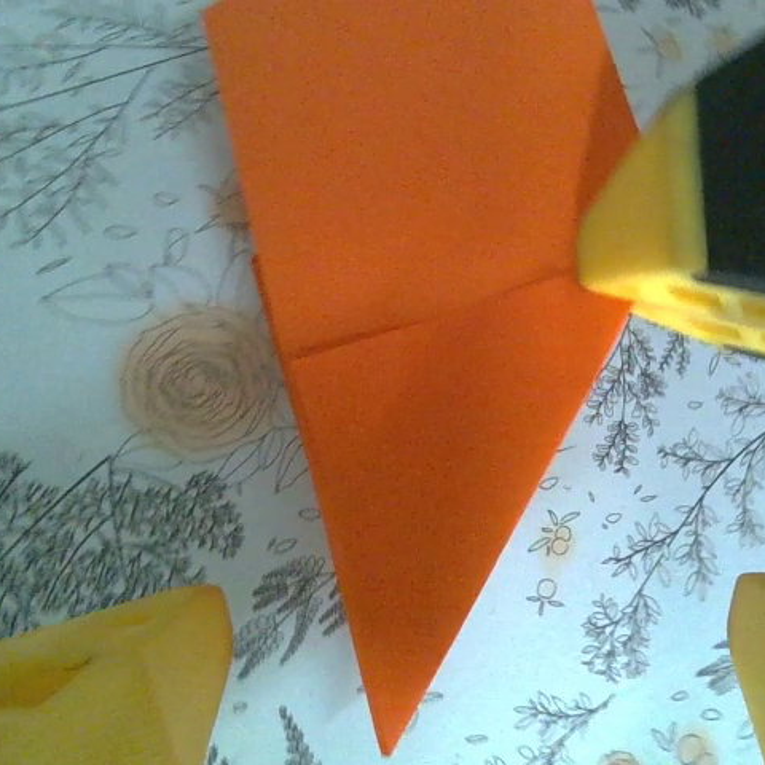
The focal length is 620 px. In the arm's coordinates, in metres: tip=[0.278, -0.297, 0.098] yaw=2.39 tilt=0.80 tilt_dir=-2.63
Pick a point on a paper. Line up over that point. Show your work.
Paper: at (424, 158)
Spot straight below the gripper: (423, 601)
Gap right in the picture: about -0.004 m
Gap up in the picture: about 0.098 m
Picture right, in the arm's axes = (cos(yaw), sin(yaw)) = (cos(2.39), sin(2.39)) = (-0.731, 0.683)
Picture up, in the arm's axes = (-sin(yaw), cos(yaw)) = (-0.683, -0.731)
Move = gap right * picture right + gap up * picture up = -0.004 * (-0.731, 0.683) + 0.098 * (-0.683, -0.731) = (-0.064, -0.074) m
Target = tip + move = (0.278, -0.297) + (-0.064, -0.074) = (0.214, -0.371) m
Distance to move = sqrt((-0.064)^2 + (-0.074)^2) = 0.098 m
Lined up before the move (within 0.02 m)? 0.098 >= 0.02, so no
